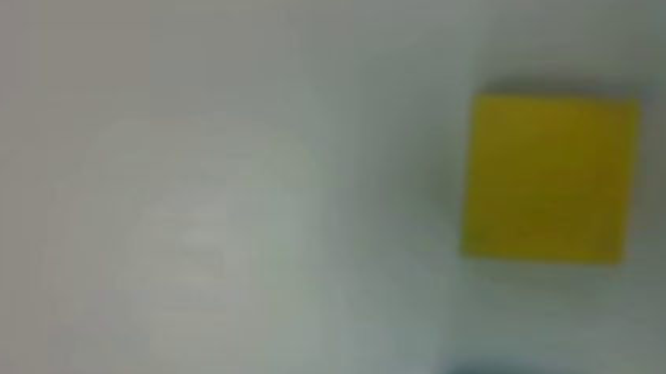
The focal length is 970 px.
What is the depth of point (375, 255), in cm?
26.9
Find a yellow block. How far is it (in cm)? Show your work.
Location: (548, 167)
Edges: (545, 260), (555, 98)
Span in the image = √((555 − 545)² + (260 − 98)²) = 162 px
Real span ≈ 3.9 cm
Distance = focal length × real span ÷ span in the image = 970 × 3.9 ÷ 162 = 23.4 cm
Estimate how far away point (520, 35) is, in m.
0.262
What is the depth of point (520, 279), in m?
0.270
